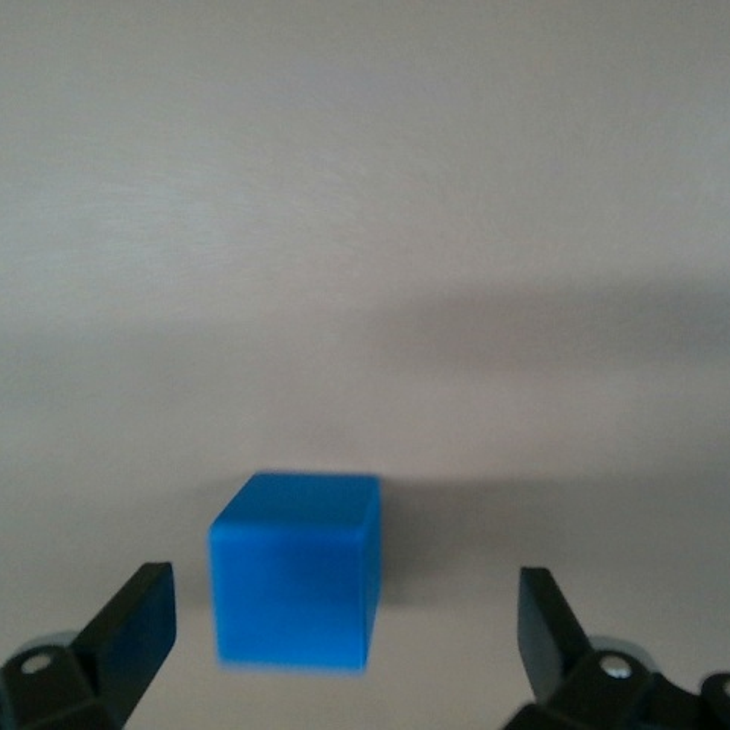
need to line the fingers up with the plain blue matte cube, which way, left or right? Tell me briefly.
Horizontally, the plain blue matte cube is offset from the gripper to the left.

